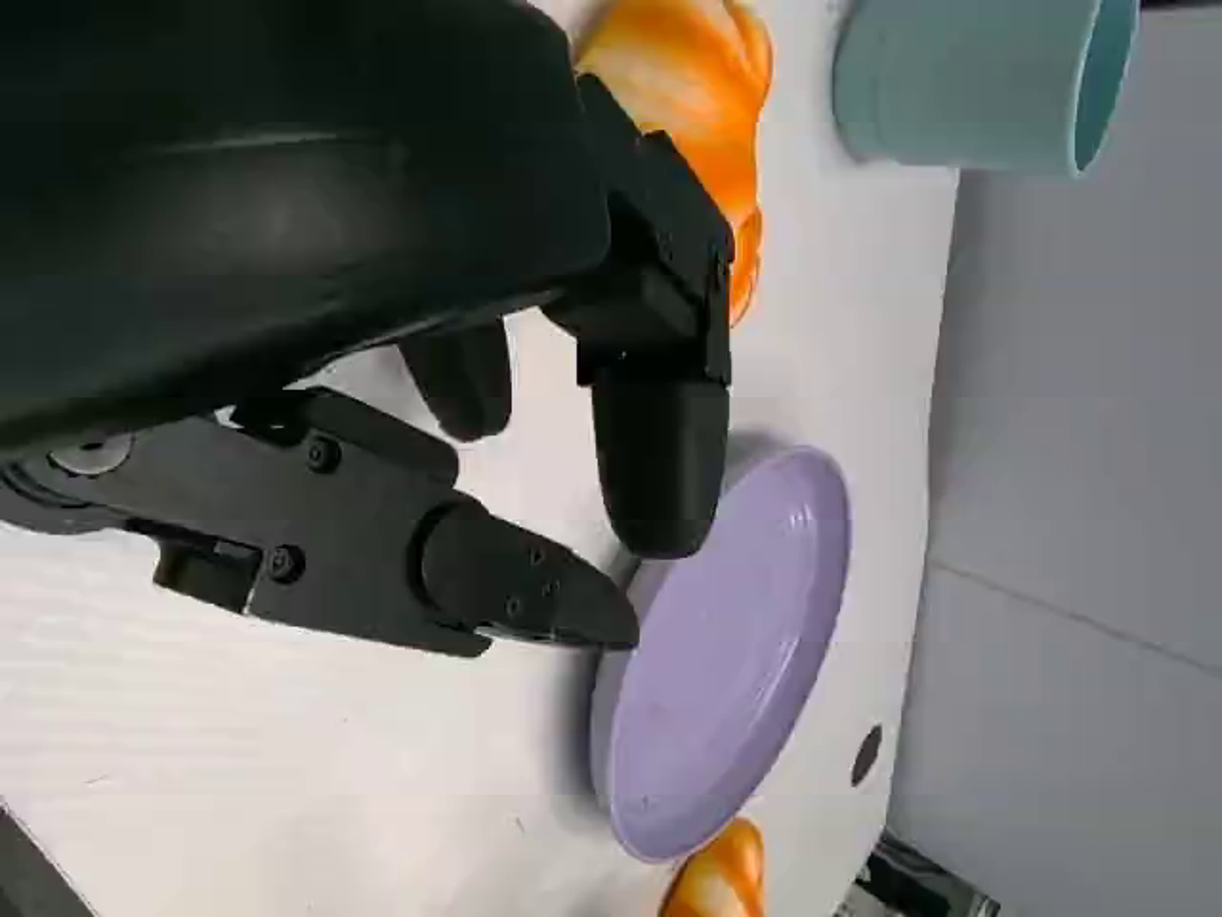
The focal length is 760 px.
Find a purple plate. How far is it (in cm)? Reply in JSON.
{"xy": [736, 671], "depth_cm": 38.5}
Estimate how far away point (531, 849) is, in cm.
29.5
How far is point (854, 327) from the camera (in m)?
0.390
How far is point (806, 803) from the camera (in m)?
0.548
